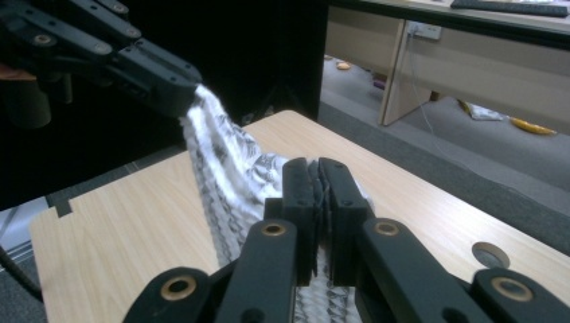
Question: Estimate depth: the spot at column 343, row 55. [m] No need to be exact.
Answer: 1.9

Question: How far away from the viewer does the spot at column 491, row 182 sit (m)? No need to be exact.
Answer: 1.4

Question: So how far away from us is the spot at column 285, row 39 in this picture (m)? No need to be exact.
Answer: 1.5

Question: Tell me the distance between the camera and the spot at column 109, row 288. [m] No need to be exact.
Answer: 0.4

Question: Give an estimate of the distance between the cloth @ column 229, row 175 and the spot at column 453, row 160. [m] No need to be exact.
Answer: 1.7

